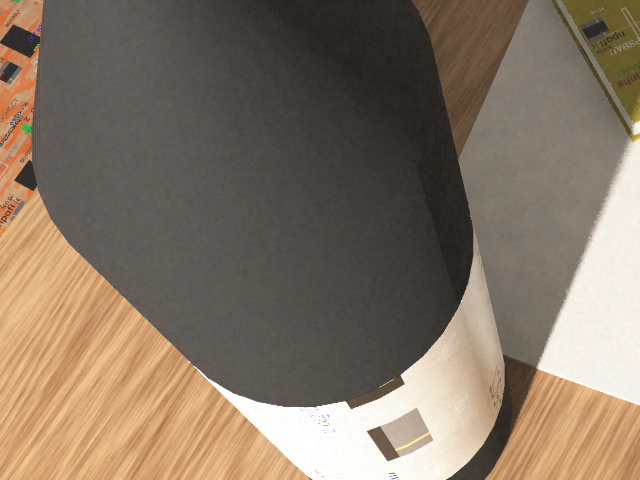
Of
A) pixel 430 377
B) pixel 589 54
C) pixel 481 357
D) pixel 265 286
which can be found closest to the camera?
pixel 265 286

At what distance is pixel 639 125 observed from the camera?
0.462 metres

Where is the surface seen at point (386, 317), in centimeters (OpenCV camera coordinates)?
(1.5, 1.7, 25.3)

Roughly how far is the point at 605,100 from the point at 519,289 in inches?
3.64

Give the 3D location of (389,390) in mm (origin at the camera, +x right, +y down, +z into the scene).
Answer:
(18, 39, 290)

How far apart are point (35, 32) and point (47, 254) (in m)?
1.313

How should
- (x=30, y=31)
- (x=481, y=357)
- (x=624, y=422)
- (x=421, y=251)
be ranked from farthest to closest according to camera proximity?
(x=30, y=31), (x=624, y=422), (x=481, y=357), (x=421, y=251)

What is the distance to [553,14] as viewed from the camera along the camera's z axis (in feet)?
1.643

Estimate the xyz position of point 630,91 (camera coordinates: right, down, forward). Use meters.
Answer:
(0.126, -0.060, 0.459)

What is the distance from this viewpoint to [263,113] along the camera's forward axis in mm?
197

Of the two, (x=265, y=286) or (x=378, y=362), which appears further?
(x=378, y=362)

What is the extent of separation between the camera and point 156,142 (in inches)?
7.78

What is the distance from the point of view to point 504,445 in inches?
16.82

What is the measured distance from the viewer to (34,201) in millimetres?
524

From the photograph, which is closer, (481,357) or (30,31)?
(481,357)

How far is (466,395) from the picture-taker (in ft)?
1.107

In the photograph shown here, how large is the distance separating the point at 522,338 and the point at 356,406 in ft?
0.549

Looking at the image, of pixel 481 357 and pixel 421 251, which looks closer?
pixel 421 251

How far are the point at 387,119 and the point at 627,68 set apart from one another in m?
0.279

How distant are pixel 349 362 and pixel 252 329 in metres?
0.037

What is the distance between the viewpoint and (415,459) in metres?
0.351

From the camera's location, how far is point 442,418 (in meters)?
0.334
